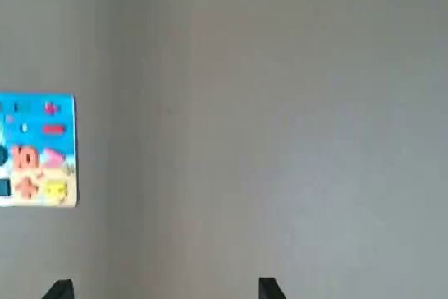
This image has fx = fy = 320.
Pointing the fingers straight at the small red block at (x=51, y=128) calls for a shift of 20.6 centimetres to the left and 7.8 centimetres up.
The estimated depth of the small red block at (x=51, y=128) from the camera is 49.9 centimetres.
